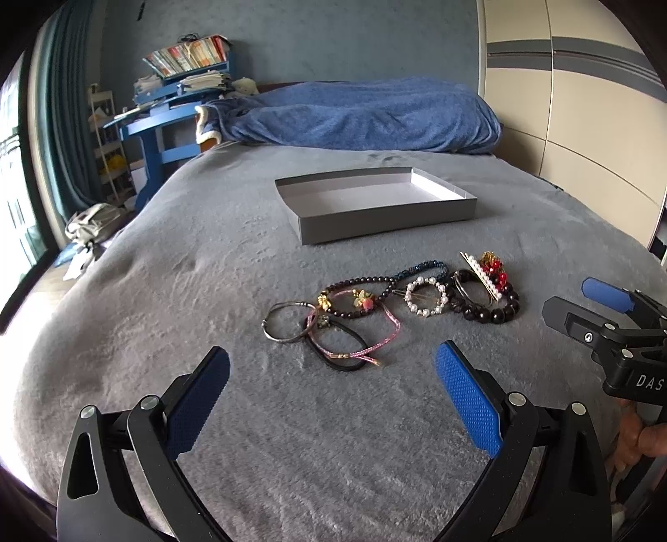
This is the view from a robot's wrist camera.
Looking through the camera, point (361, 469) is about 108 millimeters away.
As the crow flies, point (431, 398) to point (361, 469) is 65 millimeters.
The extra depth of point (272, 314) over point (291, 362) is 42 millimeters.
